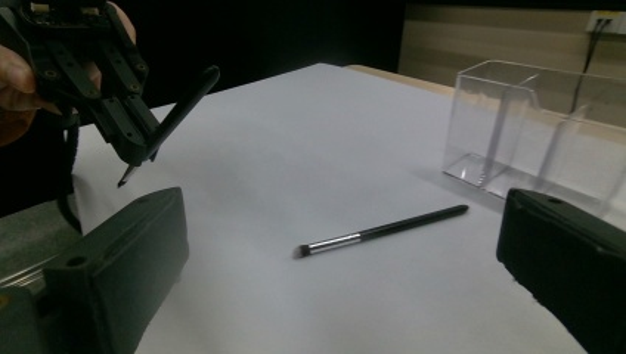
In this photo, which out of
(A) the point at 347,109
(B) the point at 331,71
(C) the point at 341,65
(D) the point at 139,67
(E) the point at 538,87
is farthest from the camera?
(C) the point at 341,65

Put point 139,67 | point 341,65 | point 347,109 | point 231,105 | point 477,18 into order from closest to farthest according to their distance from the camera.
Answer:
point 139,67, point 347,109, point 231,105, point 341,65, point 477,18

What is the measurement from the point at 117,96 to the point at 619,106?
0.36m

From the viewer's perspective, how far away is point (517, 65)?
0.28 meters

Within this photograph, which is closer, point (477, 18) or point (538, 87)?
point (538, 87)

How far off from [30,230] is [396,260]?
159.3cm

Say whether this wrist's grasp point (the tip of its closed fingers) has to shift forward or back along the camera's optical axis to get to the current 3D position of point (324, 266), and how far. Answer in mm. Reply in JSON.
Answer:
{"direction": "forward", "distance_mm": 125}

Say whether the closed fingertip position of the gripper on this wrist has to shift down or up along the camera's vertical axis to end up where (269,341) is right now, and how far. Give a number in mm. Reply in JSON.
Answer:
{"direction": "down", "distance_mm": 93}

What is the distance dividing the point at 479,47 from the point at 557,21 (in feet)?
0.98

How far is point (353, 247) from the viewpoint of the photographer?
251 millimetres

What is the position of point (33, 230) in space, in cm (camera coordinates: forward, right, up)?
(127.6, -112.1, -22.2)

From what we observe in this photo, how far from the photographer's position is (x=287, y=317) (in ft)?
0.67

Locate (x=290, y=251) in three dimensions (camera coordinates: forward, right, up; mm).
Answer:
(251, -18, -60)

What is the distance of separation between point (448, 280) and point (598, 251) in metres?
0.17

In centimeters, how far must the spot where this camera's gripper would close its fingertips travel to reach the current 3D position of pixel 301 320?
12.4

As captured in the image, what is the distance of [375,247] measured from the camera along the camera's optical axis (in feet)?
0.82

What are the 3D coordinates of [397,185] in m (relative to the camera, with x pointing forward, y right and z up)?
(0.314, 0.084, -0.009)

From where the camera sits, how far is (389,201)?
295mm

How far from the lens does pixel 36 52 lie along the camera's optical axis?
0.19 meters

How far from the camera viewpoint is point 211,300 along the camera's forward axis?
0.22m

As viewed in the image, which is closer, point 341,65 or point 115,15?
point 115,15

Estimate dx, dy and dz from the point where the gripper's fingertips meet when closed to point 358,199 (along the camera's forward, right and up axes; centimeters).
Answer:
(18.7, 3.4, -1.6)

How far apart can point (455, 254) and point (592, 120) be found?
0.508ft

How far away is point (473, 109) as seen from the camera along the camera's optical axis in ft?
0.90

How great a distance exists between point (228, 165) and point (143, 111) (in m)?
0.16

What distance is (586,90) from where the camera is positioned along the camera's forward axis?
0.25 m

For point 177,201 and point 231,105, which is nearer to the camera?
point 177,201
